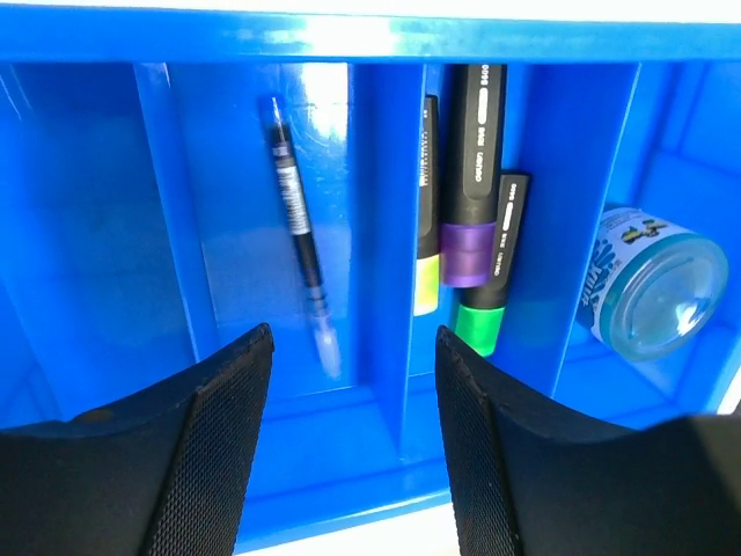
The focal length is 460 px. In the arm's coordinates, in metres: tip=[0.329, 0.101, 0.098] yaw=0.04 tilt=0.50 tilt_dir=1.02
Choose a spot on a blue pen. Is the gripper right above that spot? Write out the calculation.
Blue pen: pixel (279, 132)
Going straight down, the gripper lands at: (311, 248)
Gap right in the image ≈ -0.010 m
Gap up in the image ≈ 0.053 m
Image right, in the arm's axes = (cos(yaw), sin(yaw)) = (cos(0.04), sin(0.04)) = (0.999, 0.040)
Image up, in the arm's axes = (-sin(yaw), cos(yaw)) = (-0.040, 0.999)
Move = gap right × image right + gap up × image up = -0.010 × (0.999, 0.040) + 0.053 × (-0.040, 0.999) = (-0.012, 0.053) m
Goal = tip + move = (0.329, 0.101) + (-0.012, 0.053) = (0.317, 0.154) m
Length of the move = √((-0.012)² + 0.053²) = 0.054 m
Lined up (within 0.02 m)? 0.054 ≥ 0.02, so no
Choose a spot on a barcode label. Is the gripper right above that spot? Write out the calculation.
Barcode label: pixel (290, 182)
Going straight down, the gripper lands at: (311, 248)
Gap right in the image ≈ -0.008 m
Gap up in the image ≈ 0.032 m
Image right, in the arm's axes = (cos(yaw), sin(yaw)) = (cos(0.04), sin(0.04)) = (0.999, 0.040)
Image up, in the arm's axes = (-sin(yaw), cos(yaw)) = (-0.040, 0.999)
Move = gap right × image right + gap up × image up = -0.008 × (0.999, 0.040) + 0.032 × (-0.040, 0.999) = (-0.009, 0.032) m
Goal = tip + move = (0.329, 0.101) + (-0.009, 0.032) = (0.320, 0.133) m
Length of the move = √((-0.009)² + 0.032²) = 0.033 m
Lined up (within 0.02 m)? 0.033 ≥ 0.02, so no
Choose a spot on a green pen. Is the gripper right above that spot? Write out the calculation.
Green pen: pixel (482, 304)
Going straight down, the gripper lands at: (311, 248)
Gap right in the image ≈ 0.090 m
Gap up in the image ≈ -0.039 m
Image right, in the arm's axes = (cos(yaw), sin(yaw)) = (cos(0.04), sin(0.04)) = (0.999, 0.040)
Image up, in the arm's axes = (-sin(yaw), cos(yaw)) = (-0.040, 0.999)
Move = gap right × image right + gap up × image up = 0.090 × (0.999, 0.040) + (-0.039) × (-0.040, 0.999) = (0.091, -0.035) m
Goal = tip + move = (0.329, 0.101) + (0.091, -0.035) = (0.420, 0.066) m
Length of the move = √(0.091² + (-0.035)²) = 0.097 m
Lined up (within 0.02 m)? 0.097 ≥ 0.02, so no
